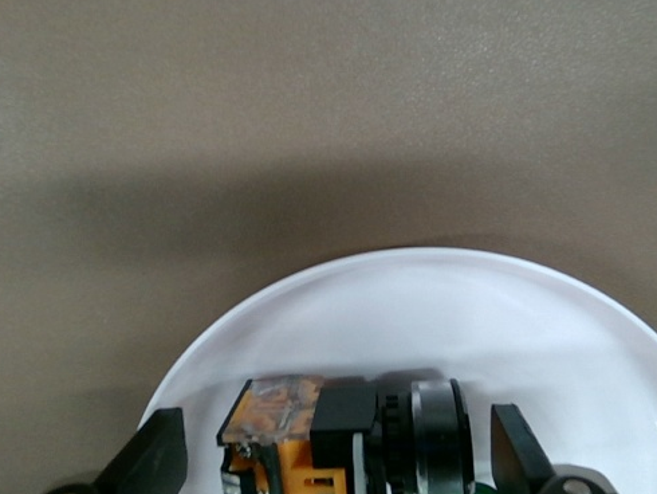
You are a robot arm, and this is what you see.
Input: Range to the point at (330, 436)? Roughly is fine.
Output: 0.14 metres.
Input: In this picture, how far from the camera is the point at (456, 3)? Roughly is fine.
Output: 0.14 metres.
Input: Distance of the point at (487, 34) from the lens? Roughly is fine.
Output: 0.14 metres.
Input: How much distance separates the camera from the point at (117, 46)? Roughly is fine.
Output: 0.15 metres.
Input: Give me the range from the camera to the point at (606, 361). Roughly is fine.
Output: 0.15 metres.
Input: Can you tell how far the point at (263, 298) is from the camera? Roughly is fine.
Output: 0.15 metres.
